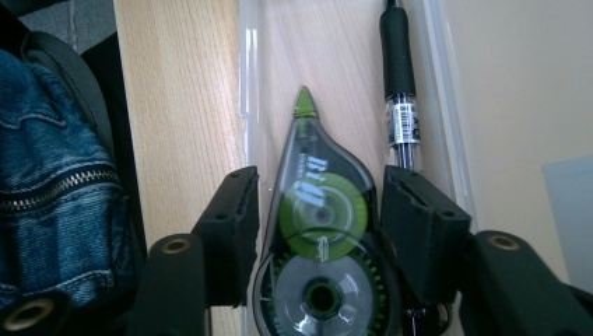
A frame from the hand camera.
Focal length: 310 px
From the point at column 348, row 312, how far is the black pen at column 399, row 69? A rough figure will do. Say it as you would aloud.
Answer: Nine centimetres
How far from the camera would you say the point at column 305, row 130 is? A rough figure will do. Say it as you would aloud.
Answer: Ten centimetres
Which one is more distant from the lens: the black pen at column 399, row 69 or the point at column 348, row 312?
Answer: The black pen at column 399, row 69
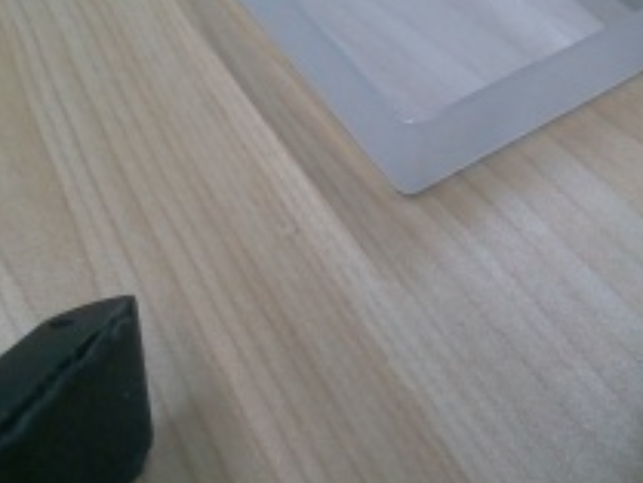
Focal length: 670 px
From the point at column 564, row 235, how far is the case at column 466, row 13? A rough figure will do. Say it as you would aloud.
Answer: Six centimetres
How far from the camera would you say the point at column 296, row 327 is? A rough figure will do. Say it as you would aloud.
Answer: Eleven centimetres
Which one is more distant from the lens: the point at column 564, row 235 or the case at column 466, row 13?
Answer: The case at column 466, row 13
